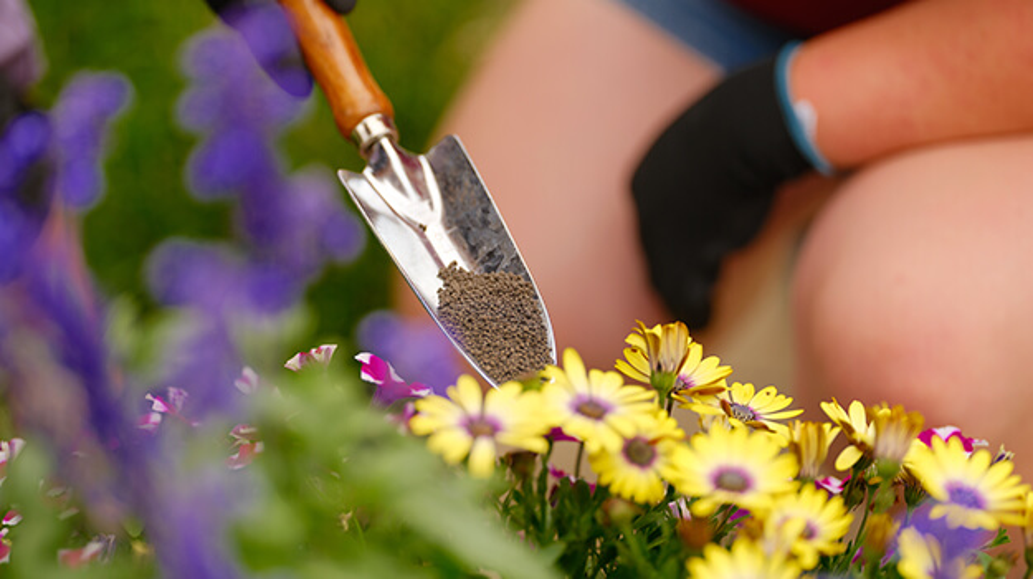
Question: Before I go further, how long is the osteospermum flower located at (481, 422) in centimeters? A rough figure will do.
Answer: 5

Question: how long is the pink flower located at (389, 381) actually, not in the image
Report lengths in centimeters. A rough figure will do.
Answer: 3

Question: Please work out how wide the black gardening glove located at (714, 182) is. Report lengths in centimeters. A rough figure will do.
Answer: 9

